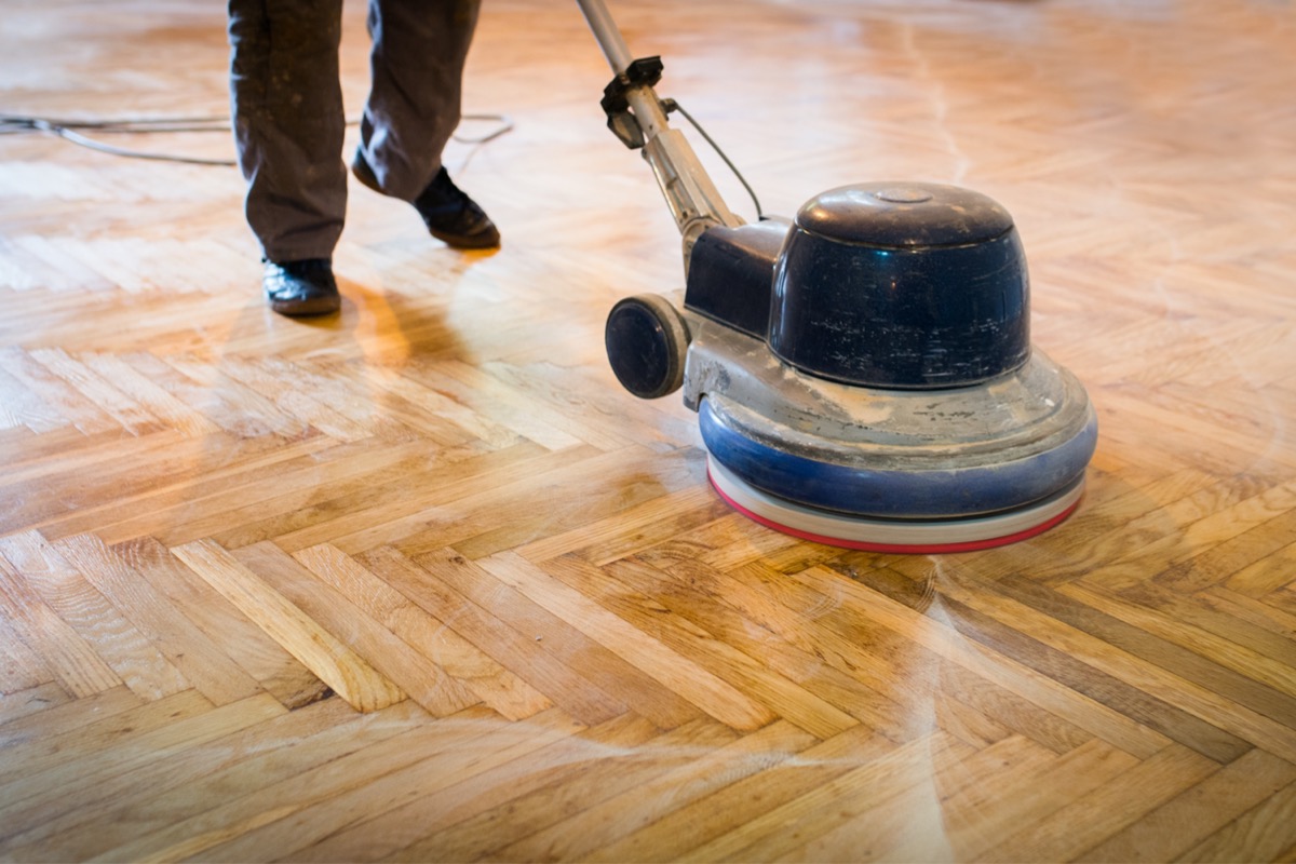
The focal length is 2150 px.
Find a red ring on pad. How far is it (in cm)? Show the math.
Position in the image: (895, 547)
Edge pixels: (712, 487), (1075, 511)
Size in pixels = √((1075 − 712)² + (511 − 487)²) = 364 px
True size ≈ 40.0 cm
Distance = focal length × true size ÷ size in pixels = 2150 × 40.0 ÷ 364 = 236.3 cm
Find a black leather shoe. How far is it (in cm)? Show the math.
Position in the image: (443, 210)
Edge pixels: (352, 161), (498, 241)
Size in pixels = √((498 − 352)² + (241 − 161)²) = 166 px
True size ≈ 27.1 cm
Distance = focal length × true size ÷ size in pixels = 2150 × 27.1 ÷ 166 = 351.0 cm
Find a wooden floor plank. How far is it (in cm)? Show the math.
Position in the image: (292, 629)
Edge pixels: (183, 545), (390, 703)
Size in pixels = √((390 − 183)² + (703 − 545)²) = 260 px
True size ≈ 26.5 cm
Distance = focal length × true size ÷ size in pixels = 2150 × 26.5 ÷ 260 = 219.1 cm
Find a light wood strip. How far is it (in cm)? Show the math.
Position in the image: (997, 669)
Edge pixels: (797, 572), (1158, 748)
Size in pixels = √((1158 − 797)² + (748 − 572)²) = 402 px
True size ≈ 39.4 cm
Distance = focal length × true size ÷ size in pixels = 2150 × 39.4 ÷ 402 = 210.7 cm
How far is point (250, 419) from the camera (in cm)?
270.5
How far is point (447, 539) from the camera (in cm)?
237.3
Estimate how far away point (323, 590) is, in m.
2.26
